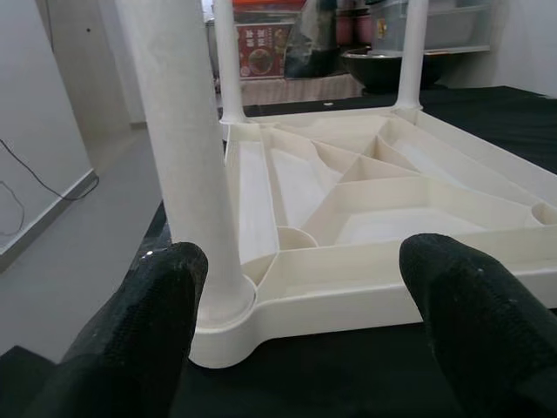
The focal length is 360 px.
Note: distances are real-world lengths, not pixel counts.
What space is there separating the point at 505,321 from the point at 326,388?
15.9cm

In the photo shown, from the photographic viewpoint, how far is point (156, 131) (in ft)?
0.464

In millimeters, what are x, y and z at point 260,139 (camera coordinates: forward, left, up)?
(547, 33, 107)

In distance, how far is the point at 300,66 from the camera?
1249mm

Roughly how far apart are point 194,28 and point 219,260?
102 mm

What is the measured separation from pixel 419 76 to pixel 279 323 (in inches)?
23.24

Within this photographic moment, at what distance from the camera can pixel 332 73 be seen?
1292 mm

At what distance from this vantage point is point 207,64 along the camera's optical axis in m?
0.138

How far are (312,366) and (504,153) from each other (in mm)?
334

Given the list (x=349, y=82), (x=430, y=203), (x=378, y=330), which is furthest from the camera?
(x=349, y=82)

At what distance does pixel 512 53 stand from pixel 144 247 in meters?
1.011

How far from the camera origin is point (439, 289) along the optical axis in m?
0.081

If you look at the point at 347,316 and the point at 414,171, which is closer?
the point at 347,316

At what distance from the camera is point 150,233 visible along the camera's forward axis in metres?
0.360

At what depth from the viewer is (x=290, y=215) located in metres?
0.351

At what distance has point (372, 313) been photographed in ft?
0.708

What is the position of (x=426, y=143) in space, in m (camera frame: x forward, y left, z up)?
(0.497, -0.202, 0.093)

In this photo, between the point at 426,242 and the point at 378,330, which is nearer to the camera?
the point at 426,242

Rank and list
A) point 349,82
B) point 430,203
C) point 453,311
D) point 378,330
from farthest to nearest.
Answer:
1. point 349,82
2. point 430,203
3. point 378,330
4. point 453,311

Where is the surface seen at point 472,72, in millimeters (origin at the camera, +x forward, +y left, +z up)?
(1044, -561, 405)

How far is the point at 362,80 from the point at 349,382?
102.3 centimetres

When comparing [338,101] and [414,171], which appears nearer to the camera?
[414,171]

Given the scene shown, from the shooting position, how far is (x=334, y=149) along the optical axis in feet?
1.460
